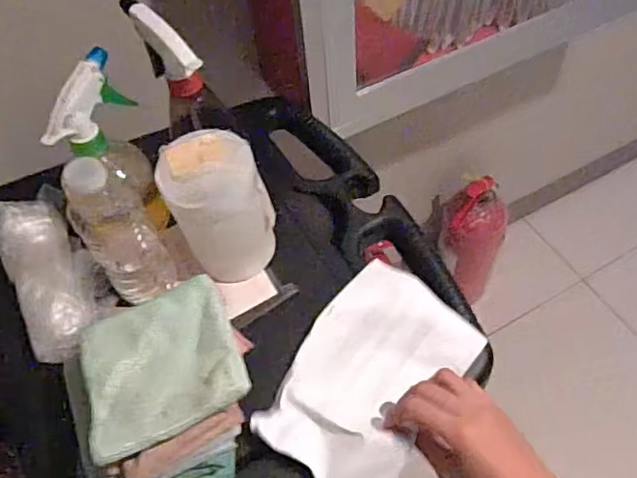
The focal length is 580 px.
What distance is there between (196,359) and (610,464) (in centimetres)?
187.3

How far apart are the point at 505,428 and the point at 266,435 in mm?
203

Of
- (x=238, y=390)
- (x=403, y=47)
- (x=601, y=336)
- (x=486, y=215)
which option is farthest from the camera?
(x=601, y=336)

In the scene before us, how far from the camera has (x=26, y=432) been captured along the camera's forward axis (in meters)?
0.637

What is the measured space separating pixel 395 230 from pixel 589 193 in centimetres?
169.0

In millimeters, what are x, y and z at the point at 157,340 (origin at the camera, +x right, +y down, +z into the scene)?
(-127, 81, 460)

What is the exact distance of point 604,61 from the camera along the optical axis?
1.852 meters

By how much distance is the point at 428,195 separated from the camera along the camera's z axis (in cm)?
153.5

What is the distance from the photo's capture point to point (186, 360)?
1.484 ft

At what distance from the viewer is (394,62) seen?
87.6 cm

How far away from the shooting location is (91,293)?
0.582 m

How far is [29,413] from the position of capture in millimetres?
648

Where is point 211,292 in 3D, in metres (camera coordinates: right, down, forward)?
(-0.086, 0.043, 0.471)

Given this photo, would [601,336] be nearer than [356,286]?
No

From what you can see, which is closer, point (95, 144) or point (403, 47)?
point (95, 144)

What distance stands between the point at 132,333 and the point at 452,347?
29.0 centimetres

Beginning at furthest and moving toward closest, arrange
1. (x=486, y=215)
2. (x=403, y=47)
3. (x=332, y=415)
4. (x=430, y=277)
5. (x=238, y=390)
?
(x=486, y=215)
(x=403, y=47)
(x=430, y=277)
(x=332, y=415)
(x=238, y=390)

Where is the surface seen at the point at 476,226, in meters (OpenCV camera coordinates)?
(0.396, -0.031, 1.426)

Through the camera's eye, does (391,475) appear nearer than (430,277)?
Yes

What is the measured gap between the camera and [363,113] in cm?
85.0

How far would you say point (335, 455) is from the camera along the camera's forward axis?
1.631 feet

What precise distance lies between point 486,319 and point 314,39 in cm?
161.1

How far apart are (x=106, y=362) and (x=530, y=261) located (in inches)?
67.27
